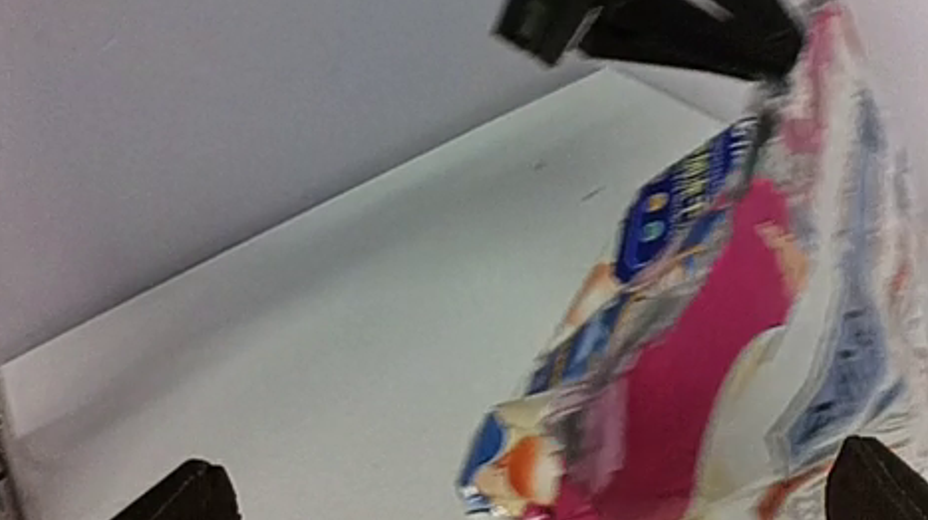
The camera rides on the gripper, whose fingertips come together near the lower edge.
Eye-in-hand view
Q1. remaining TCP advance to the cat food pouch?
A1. 6.6 centimeters

